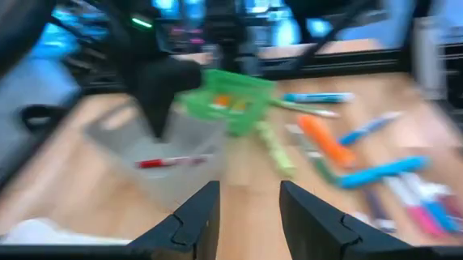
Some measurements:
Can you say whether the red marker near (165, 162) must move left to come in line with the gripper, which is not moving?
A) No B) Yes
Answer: A
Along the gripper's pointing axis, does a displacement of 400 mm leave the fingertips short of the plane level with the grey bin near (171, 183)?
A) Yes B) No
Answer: B
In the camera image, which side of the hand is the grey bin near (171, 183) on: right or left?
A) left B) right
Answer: A
